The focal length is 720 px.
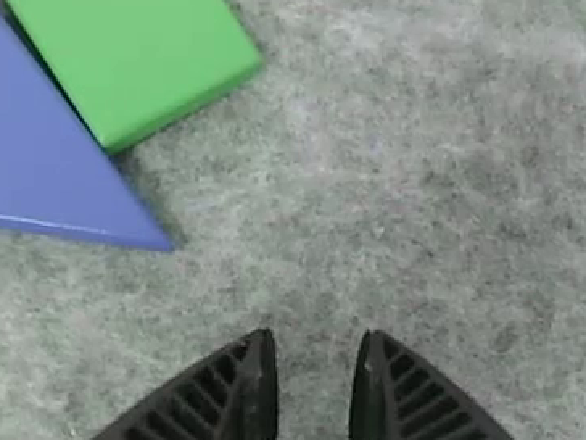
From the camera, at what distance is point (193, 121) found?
0.489ft

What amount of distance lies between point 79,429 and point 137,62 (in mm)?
69

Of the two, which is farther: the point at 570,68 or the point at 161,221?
the point at 570,68

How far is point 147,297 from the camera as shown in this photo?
0.143m

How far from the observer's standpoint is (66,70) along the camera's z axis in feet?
0.448

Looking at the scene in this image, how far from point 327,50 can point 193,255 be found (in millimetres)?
52

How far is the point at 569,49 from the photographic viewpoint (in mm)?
167

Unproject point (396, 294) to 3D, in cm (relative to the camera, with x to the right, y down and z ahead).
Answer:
(2.2, 1.6, 15.1)

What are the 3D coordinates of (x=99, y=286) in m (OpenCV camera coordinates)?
(-0.037, 0.013, 0.141)

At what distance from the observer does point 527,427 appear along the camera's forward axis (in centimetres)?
15.3

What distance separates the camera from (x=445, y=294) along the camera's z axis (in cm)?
15.3

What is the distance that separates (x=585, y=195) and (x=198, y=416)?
0.104 m

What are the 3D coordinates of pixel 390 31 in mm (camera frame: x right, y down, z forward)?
(21, -41, 159)

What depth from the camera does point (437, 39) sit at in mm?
161

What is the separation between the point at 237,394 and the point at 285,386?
0.035 meters

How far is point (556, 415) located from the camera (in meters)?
0.154

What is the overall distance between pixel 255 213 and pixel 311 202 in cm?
1.2

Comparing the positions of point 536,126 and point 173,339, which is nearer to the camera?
point 173,339

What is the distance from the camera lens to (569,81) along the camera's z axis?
16.6cm

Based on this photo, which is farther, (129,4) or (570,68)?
(570,68)

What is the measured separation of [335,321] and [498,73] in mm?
67
